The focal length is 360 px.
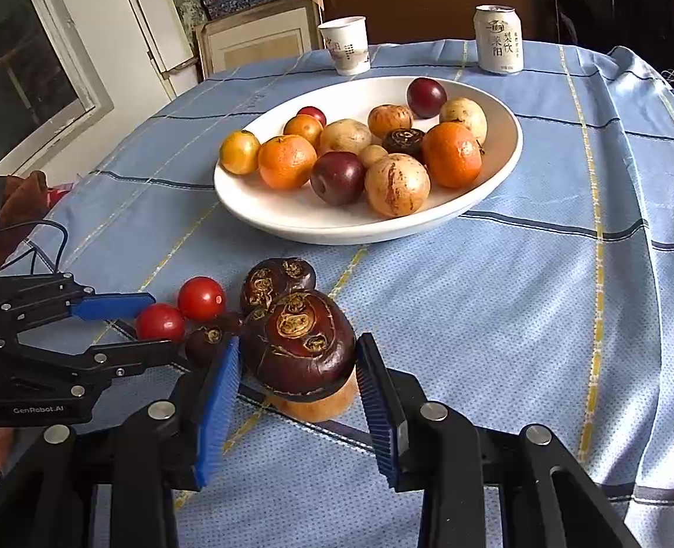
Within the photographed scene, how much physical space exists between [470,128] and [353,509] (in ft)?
0.830

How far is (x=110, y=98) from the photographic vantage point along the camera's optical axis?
1.141 m

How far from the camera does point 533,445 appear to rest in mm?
68

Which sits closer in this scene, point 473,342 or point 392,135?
point 473,342

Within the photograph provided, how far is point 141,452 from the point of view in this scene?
0.060 meters

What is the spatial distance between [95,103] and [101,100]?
3.6cm

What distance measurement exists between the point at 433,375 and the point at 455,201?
9.4 centimetres

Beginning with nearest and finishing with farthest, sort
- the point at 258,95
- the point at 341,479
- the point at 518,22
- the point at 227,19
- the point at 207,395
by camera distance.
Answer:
the point at 207,395 → the point at 341,479 → the point at 518,22 → the point at 258,95 → the point at 227,19

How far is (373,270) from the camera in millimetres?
222

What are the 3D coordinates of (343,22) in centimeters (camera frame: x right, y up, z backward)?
(2.0, 39.0, -46.7)

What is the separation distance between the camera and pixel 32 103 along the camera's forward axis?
3.011ft

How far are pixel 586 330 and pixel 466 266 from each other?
0.276 feet

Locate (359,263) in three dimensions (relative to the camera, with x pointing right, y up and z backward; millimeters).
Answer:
(14, 6, -229)

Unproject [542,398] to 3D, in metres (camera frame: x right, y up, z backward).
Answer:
(0.099, -0.060, -0.146)

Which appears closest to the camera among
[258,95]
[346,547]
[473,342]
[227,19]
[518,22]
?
[346,547]

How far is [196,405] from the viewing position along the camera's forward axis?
80mm

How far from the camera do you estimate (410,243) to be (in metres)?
0.230

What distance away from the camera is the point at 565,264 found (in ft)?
0.621

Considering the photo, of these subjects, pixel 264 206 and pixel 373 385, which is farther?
pixel 264 206

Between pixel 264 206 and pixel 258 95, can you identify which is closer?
pixel 264 206

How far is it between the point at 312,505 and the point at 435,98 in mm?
332

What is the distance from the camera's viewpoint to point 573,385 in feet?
0.472

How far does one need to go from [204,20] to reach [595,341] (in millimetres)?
1920
